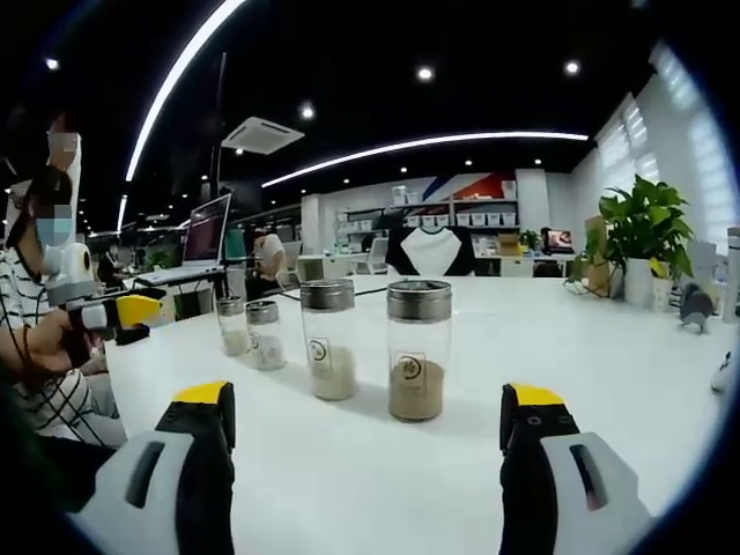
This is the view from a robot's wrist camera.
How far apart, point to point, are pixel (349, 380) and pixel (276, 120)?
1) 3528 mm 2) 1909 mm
1
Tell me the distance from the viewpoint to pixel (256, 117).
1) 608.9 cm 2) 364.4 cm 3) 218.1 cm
3
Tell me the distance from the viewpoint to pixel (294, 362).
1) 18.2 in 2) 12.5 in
2
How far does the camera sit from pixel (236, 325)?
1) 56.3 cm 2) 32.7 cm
2
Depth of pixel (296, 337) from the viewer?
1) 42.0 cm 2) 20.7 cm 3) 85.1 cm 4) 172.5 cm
1
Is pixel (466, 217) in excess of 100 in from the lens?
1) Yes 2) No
1
